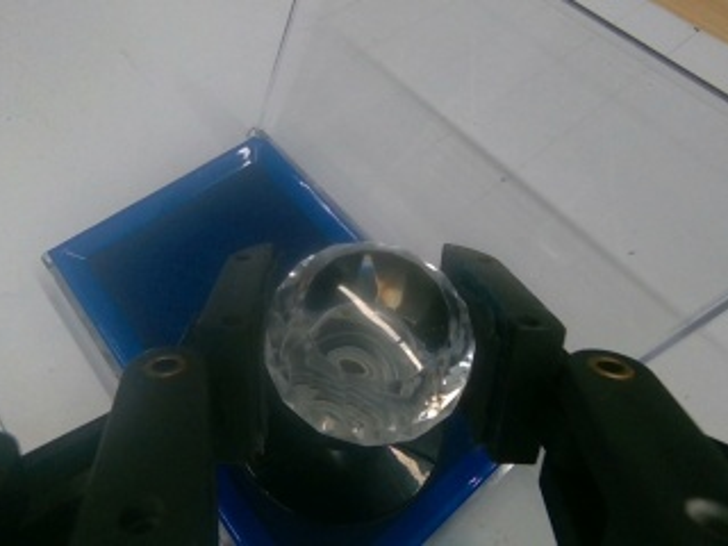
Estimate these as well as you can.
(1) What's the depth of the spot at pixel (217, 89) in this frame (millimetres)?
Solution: Roughly 208 mm.
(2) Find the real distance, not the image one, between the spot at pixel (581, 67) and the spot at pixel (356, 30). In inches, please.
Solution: It comes to 4.2 in.
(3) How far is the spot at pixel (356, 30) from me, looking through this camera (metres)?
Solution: Estimated at 0.237 m.
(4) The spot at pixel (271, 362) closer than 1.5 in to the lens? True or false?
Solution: false
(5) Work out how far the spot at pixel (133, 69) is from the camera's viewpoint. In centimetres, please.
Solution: Somewhere near 20.9 cm.
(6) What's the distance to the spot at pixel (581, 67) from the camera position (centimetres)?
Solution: Estimated at 24.1 cm.
